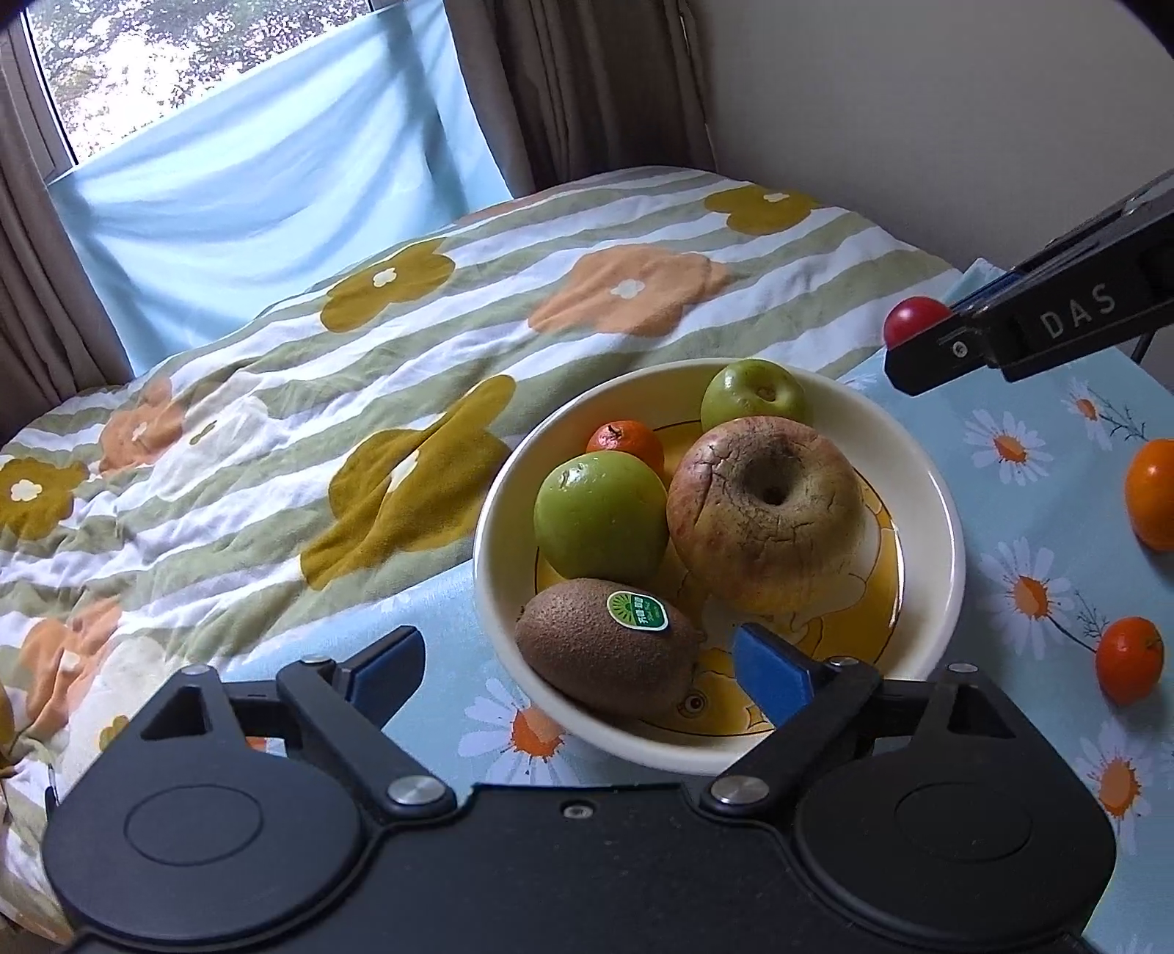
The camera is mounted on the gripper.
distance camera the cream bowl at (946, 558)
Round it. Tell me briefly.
From the lens, the cream bowl at (946, 558) is about 17 cm away.
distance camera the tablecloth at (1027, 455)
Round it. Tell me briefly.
From the lens, the tablecloth at (1027, 455) is about 23 cm away.
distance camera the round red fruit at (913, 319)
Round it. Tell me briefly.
From the lens, the round red fruit at (913, 319) is about 16 cm away.
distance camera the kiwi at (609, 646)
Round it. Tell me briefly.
From the lens, the kiwi at (609, 646) is about 17 cm away.
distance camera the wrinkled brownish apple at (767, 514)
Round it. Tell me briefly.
From the lens, the wrinkled brownish apple at (767, 514) is about 17 cm away.
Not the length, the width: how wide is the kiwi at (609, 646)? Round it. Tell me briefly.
The width across the kiwi at (609, 646) works out to 4 cm.
